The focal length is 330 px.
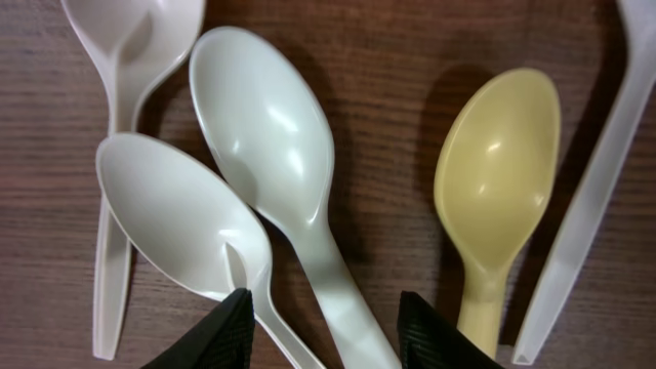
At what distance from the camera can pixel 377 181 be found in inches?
4.05

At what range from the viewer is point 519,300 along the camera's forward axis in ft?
0.377

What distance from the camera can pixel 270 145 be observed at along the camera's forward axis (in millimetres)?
90

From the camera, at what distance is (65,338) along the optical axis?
0.124 metres

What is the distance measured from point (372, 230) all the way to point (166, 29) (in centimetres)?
8.2

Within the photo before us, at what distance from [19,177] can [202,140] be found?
6.1cm

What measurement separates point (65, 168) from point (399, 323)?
0.369ft

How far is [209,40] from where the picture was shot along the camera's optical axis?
0.262 ft

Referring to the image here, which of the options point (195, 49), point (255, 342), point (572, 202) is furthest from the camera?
point (255, 342)

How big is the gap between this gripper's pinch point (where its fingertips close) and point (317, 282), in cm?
1.0

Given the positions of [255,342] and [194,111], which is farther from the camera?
[255,342]

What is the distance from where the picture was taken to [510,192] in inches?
3.57

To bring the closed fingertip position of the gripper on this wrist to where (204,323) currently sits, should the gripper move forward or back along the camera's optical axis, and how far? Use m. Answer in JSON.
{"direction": "back", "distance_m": 0.024}

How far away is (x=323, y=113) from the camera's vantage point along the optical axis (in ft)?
0.287

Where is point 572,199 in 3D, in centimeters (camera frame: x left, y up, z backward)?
(-7.7, -0.5, -10.3)

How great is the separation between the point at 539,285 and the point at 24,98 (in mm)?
172

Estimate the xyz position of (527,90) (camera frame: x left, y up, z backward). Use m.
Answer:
(-0.050, 0.023, -0.082)

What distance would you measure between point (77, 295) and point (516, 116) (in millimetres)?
153

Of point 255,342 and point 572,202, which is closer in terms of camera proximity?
point 572,202

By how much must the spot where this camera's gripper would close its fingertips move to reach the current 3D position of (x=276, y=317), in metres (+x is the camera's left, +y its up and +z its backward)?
(0.016, -0.011, -0.018)

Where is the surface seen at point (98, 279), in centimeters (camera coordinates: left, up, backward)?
(7.9, -3.4, -11.5)

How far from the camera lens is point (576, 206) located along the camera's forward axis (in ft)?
0.335

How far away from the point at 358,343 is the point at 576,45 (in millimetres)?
110

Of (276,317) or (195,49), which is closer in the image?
(195,49)

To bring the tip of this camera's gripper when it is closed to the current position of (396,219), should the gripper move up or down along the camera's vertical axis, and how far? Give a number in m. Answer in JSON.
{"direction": "up", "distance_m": 0.023}

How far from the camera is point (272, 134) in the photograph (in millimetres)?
89

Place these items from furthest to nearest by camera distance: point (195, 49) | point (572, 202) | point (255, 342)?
point (255, 342) → point (572, 202) → point (195, 49)
